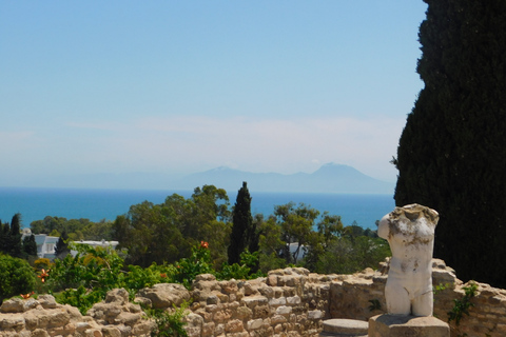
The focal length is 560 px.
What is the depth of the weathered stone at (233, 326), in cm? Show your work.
Edges: (225, 326), (243, 326)
Physical size ≈ 28.3 cm
Size in the image = 243 - 225 = 18 px
Depth = focal length × physical size / size in the image = 560 × 28.3 / 18 = 880.4 cm
